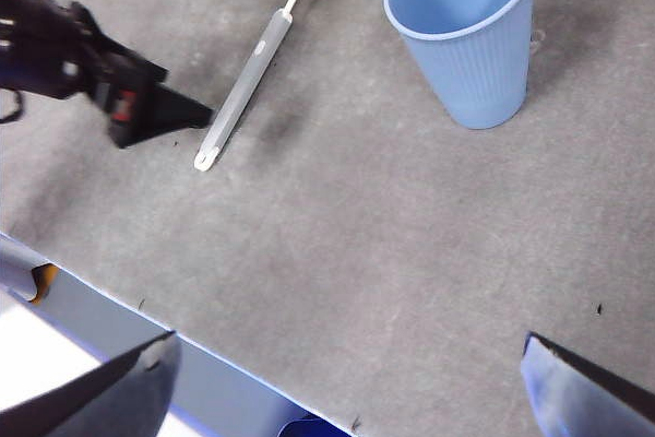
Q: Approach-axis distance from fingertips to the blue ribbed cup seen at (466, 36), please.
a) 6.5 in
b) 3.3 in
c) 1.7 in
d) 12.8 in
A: a
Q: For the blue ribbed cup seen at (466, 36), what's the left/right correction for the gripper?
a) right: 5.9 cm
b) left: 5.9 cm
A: a
